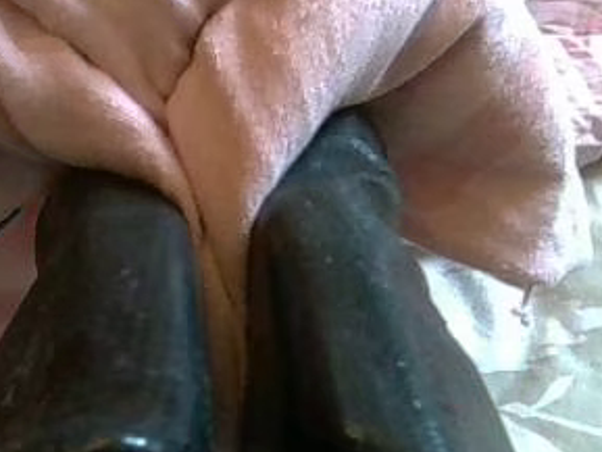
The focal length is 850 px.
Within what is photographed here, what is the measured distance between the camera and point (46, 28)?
0.08 metres

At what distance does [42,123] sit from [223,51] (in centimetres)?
1.8

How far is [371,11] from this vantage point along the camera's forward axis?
80 millimetres

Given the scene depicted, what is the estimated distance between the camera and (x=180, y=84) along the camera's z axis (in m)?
0.07

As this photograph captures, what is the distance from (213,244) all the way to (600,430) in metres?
0.31

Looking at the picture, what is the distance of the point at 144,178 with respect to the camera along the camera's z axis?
0.07 m

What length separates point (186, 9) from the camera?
7.7 centimetres

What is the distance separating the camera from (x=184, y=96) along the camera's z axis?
74mm

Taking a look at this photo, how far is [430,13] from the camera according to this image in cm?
8.9

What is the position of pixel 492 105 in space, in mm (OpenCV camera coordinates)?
(22, -14, 101)

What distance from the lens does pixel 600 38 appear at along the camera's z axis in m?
0.39

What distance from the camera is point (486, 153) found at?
10.6 centimetres

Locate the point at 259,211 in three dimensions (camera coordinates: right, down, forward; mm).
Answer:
(-4, -1, 70)

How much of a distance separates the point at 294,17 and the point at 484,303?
0.948 ft

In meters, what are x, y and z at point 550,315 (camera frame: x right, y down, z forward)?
(0.104, 0.038, 0.365)
